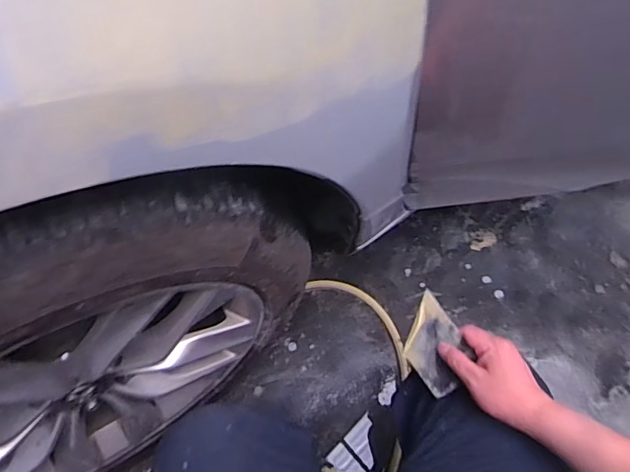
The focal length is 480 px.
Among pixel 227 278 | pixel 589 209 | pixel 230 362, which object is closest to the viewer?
pixel 227 278

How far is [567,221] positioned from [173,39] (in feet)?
3.231

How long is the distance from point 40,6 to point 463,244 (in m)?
0.914

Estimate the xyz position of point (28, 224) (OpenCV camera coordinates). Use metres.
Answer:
(-0.194, -0.008, 0.327)

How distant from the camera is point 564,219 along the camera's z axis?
40.35 inches

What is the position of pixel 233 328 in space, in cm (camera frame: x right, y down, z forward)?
(-11.2, 12.7, 66.3)

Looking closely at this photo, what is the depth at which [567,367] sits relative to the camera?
2.974 feet

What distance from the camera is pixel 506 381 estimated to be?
50.4cm

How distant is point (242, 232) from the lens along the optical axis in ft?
1.524

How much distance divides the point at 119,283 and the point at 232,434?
28.3 centimetres

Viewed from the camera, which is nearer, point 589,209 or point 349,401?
point 349,401

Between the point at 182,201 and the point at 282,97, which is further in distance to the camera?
the point at 182,201

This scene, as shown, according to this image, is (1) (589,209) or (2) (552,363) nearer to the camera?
(2) (552,363)

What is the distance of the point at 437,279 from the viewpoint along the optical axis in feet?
3.196

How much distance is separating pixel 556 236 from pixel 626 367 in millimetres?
278

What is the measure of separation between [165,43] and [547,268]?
929 millimetres

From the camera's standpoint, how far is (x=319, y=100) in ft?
1.141

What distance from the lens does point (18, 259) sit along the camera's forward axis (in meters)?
0.326

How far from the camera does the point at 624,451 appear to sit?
0.443m

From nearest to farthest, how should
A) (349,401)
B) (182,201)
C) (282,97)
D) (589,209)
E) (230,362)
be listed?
(282,97) → (182,201) → (230,362) → (349,401) → (589,209)

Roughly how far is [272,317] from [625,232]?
2.602 feet

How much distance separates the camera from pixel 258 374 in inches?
34.79

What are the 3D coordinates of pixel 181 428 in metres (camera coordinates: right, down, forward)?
(-0.165, 0.237, 0.596)
